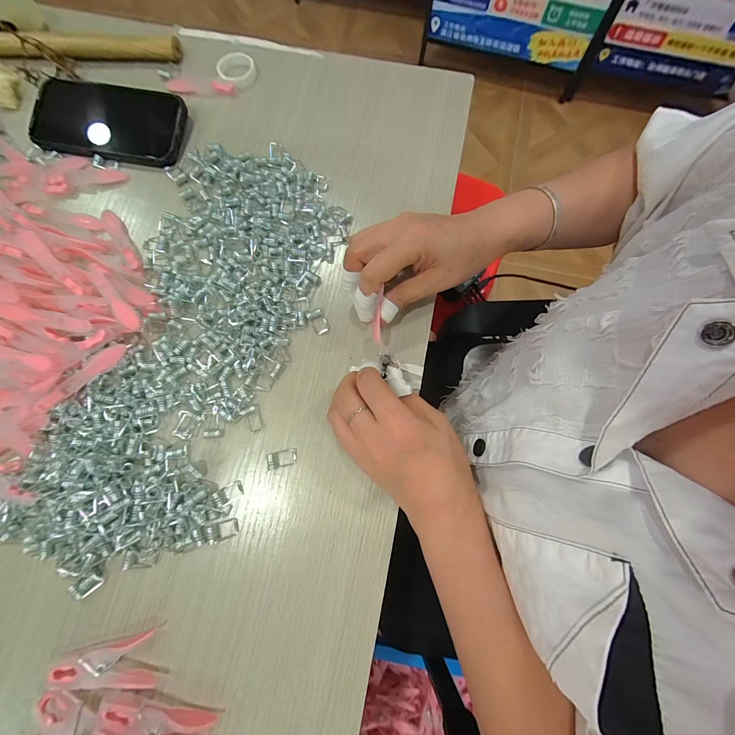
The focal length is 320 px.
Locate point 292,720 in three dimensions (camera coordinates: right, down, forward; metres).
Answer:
(-0.055, 0.259, 0.232)

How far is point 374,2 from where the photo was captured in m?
1.373

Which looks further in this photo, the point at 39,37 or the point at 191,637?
the point at 39,37

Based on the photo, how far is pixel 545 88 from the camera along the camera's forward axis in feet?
4.355

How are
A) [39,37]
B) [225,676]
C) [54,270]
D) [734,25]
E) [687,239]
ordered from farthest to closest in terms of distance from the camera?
[734,25] > [39,37] > [54,270] > [225,676] > [687,239]

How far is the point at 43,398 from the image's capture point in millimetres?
255

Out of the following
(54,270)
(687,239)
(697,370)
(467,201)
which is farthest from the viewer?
(467,201)

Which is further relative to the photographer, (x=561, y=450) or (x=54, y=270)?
(x=54, y=270)

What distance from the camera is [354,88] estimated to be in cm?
34.1

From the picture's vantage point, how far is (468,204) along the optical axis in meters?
0.700

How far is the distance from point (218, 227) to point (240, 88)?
0.548 ft

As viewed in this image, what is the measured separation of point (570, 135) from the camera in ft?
4.410

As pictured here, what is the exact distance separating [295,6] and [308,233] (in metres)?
1.891

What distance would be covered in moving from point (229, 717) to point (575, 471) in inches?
11.87

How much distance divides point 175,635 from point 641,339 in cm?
38.0

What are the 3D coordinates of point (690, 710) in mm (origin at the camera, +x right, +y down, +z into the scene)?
(117, 124, 114)

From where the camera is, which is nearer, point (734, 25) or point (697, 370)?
point (697, 370)

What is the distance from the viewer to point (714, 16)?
1121mm

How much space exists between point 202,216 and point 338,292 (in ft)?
0.499

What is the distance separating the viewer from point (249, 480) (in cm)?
26.2

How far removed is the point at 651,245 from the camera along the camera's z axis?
22.1 cm

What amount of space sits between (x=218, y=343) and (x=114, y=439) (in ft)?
0.364

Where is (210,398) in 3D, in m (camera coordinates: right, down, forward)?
(-0.134, 0.027, 0.269)
